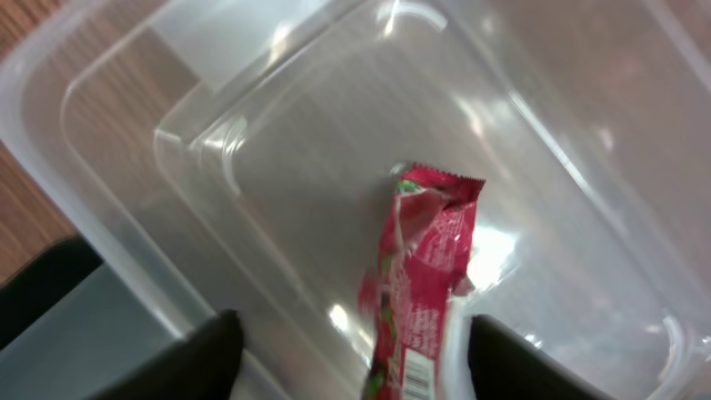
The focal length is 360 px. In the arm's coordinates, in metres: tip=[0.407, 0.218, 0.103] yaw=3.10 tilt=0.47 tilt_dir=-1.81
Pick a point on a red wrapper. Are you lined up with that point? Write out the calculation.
Red wrapper: at (426, 240)
Going straight down, the gripper lands at: (335, 262)
Gap right in the image ≈ 0.034 m
Gap up in the image ≈ 0.017 m
Image right, in the arm's axes = (cos(yaw), sin(yaw)) = (cos(3.10), sin(3.10)) = (-0.999, 0.042)
Image up, in the arm's axes = (-sin(yaw), cos(yaw)) = (-0.042, -0.999)
Move = gap right × image right + gap up × image up = 0.034 × (-0.999, 0.042) + 0.017 × (-0.042, -0.999) = (-0.035, -0.016) m
Goal = tip + move = (0.407, 0.218) + (-0.035, -0.016) = (0.372, 0.202) m
Length of the move = √((-0.035)² + (-0.016)²) = 0.038 m
Lined up (within 0.02 m)? 0.038 ≥ 0.02, so no
